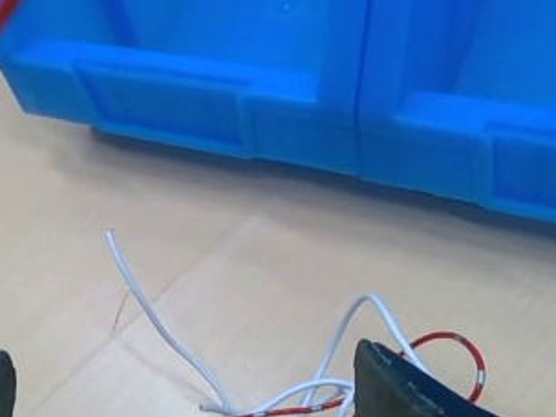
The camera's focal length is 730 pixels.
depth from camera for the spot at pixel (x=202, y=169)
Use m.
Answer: Approximately 0.304 m.
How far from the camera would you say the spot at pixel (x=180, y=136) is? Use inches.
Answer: Roughly 10.9 in.
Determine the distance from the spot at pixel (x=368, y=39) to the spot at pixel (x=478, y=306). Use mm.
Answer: ~94 mm
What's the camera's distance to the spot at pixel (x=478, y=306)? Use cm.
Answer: That's 24.4 cm.
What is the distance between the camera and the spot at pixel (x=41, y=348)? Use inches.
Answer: About 10.1 in.
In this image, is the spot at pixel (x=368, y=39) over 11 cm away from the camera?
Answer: Yes
